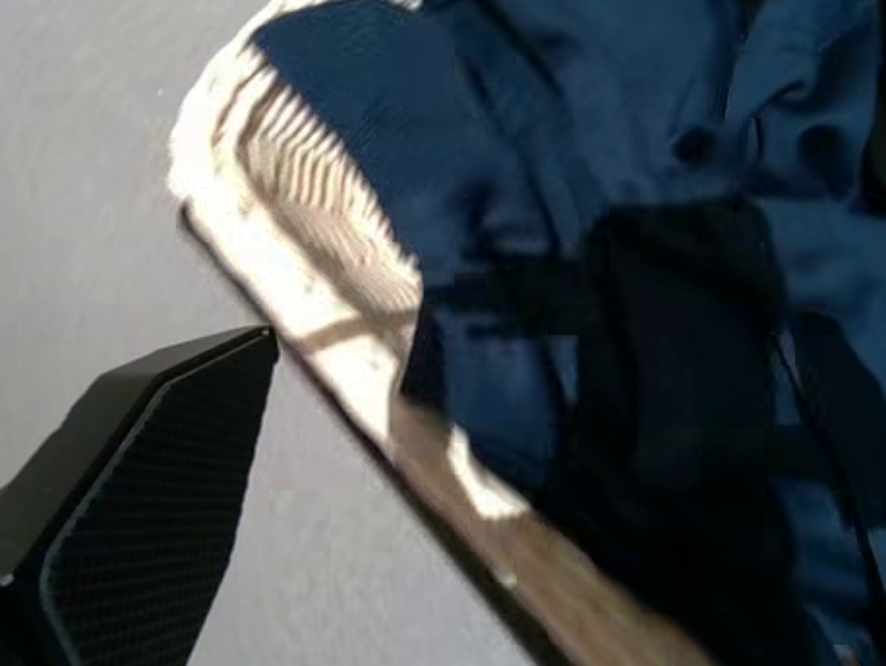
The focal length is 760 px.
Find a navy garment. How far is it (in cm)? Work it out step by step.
Position in the image: (674, 320)
Edges: (450, 412), (884, 218)
Apparent size = √((884 - 450)² + (412 - 218)²) = 475 px
Physical size ≈ 12.2 cm
Depth = focal length × physical size / apparent size = 760 × 12.2 / 475 = 19.5 cm
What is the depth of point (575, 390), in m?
0.195
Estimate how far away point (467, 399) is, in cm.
19.4
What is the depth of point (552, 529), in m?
0.195
